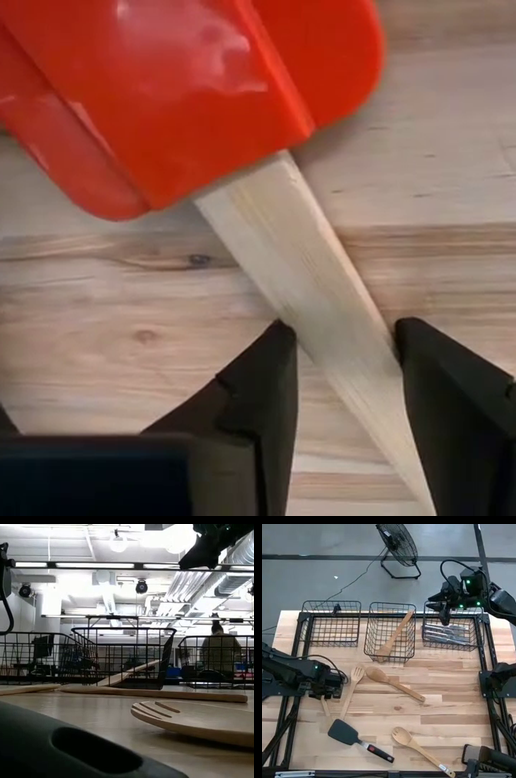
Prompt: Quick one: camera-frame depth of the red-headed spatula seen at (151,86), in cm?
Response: 6.7 cm.

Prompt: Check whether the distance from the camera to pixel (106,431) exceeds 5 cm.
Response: Yes.

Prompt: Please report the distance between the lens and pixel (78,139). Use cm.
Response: 7.4 cm.

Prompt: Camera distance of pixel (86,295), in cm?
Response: 10.2 cm.

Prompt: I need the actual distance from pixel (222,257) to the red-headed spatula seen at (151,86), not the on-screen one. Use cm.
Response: 3.5 cm.

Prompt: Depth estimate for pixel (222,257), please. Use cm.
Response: 9.1 cm.

